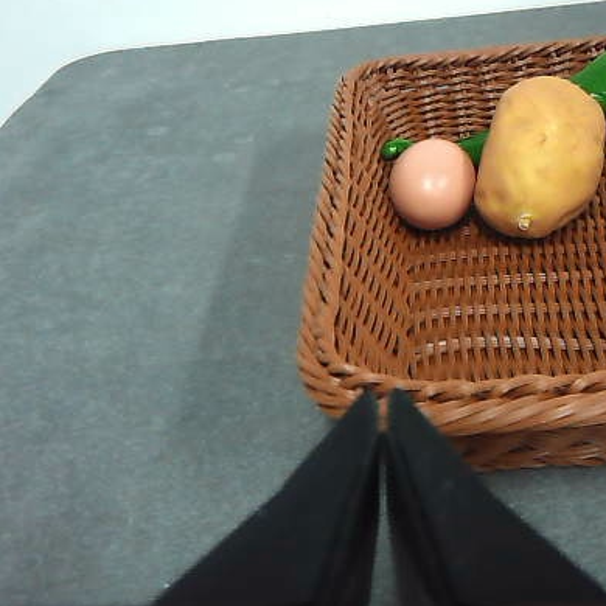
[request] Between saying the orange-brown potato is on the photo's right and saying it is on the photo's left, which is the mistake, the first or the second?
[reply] the second
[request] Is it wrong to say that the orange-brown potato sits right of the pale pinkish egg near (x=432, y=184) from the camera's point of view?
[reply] no
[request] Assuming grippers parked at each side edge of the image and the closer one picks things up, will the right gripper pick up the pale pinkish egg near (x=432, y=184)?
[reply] yes
